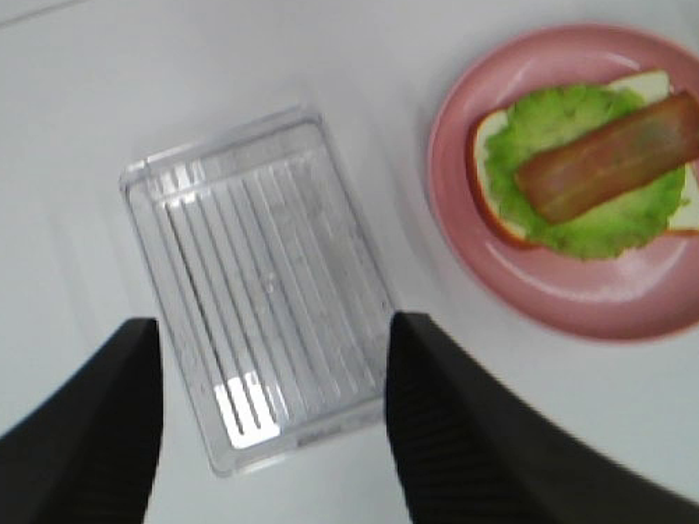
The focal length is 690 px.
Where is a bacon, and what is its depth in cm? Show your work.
Position in the image: (625, 153)
Edges: (601, 126), (630, 188)
Apparent size = √((630 − 601)² + (188 − 126)²) = 68 px
True size ≈ 4.1 cm
Depth = focal length × true size / apparent size = 690 × 4.1 / 68 = 41.6 cm
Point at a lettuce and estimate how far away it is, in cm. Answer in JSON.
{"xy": [547, 119], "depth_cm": 43.6}
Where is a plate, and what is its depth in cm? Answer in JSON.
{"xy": [659, 289], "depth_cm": 43.0}
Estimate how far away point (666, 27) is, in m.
0.48
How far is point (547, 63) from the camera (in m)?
0.46
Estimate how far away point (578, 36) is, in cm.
45.1
